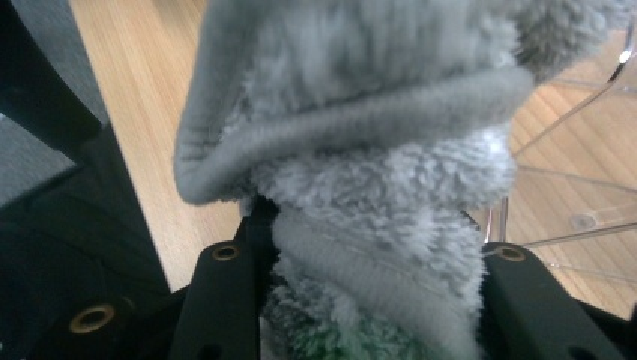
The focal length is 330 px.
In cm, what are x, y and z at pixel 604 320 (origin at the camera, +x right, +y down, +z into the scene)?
(5.6, 2.7, 6.3)

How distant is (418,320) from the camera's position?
6.0 centimetres

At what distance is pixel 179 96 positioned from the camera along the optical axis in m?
0.191

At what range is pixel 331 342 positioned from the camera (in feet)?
0.219

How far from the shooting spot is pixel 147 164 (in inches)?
7.08

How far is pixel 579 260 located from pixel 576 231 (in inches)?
0.53

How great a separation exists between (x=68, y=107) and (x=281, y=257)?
38.2cm

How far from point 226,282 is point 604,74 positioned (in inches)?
8.90

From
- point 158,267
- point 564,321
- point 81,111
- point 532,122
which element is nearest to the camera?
point 564,321

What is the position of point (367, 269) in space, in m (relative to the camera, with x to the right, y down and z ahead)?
(0.009, 0.017, 0.063)

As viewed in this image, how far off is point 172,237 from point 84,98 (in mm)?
1000

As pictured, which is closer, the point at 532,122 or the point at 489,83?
the point at 489,83

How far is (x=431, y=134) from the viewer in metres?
0.063

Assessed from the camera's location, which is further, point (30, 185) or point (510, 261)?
point (30, 185)

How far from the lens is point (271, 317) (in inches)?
2.90

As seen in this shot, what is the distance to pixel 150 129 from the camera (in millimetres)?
186

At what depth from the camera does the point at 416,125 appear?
0.062 metres

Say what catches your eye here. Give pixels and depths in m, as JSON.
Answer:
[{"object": "grey fleecy cloth", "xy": [361, 150], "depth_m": 0.066}]
